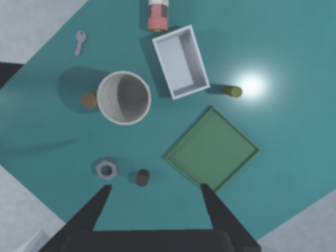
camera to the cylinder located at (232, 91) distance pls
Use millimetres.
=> 302
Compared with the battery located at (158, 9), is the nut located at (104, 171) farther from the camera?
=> Yes.
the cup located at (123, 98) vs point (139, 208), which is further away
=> point (139, 208)
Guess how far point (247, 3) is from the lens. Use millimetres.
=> 317
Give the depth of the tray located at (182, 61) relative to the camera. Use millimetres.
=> 340
